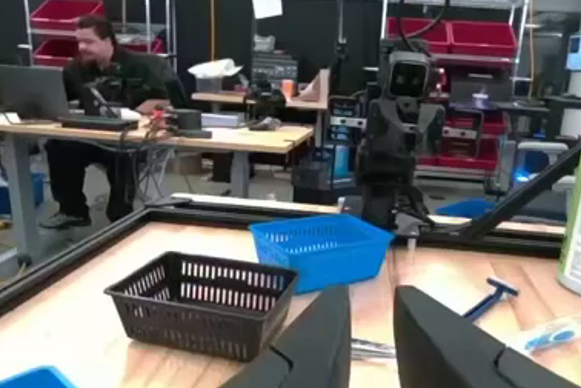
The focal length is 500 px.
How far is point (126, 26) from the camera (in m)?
4.365
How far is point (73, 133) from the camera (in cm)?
211.5
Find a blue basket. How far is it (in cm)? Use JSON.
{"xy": [329, 257], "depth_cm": 57.3}
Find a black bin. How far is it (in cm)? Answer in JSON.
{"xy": [237, 296], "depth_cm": 52.7}
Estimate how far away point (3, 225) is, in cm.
301.3
